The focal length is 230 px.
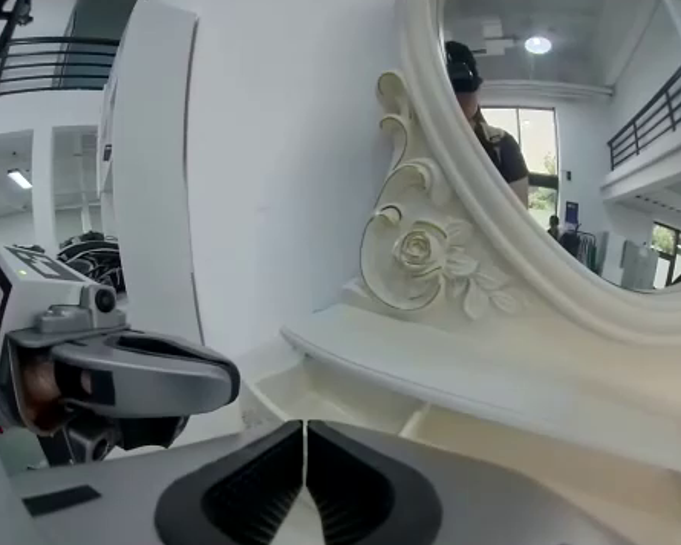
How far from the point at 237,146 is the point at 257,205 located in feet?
0.58

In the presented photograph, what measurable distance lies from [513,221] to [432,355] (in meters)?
0.16

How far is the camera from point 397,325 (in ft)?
0.96

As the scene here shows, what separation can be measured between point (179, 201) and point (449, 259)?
0.85 metres

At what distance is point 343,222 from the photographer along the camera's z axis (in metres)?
0.39

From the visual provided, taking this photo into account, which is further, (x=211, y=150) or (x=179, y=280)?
(x=179, y=280)

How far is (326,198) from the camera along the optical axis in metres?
0.40

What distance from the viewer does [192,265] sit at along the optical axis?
0.76m

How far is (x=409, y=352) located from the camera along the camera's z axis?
22.4 cm

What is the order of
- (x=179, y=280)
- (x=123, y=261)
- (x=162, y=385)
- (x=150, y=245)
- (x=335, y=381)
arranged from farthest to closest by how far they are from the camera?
(x=179, y=280) > (x=150, y=245) > (x=123, y=261) > (x=335, y=381) > (x=162, y=385)

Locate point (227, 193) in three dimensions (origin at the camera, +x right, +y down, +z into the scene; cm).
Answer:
(-29.7, -22.0, 57.0)

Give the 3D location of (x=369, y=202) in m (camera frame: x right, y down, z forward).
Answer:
(0.045, -0.107, 0.356)

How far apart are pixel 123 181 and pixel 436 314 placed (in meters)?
0.90

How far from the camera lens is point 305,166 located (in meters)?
0.41

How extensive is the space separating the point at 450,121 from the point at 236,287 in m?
0.59

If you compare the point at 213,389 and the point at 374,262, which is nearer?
the point at 213,389

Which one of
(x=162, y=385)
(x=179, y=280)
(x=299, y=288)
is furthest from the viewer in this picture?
(x=179, y=280)

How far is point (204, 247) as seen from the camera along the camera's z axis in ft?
2.26

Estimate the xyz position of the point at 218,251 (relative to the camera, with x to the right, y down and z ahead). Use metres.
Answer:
(-0.365, -0.070, 0.639)

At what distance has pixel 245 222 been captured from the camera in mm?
540

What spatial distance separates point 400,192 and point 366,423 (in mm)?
273

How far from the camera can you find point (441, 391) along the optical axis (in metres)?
0.17

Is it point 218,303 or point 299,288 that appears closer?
point 299,288
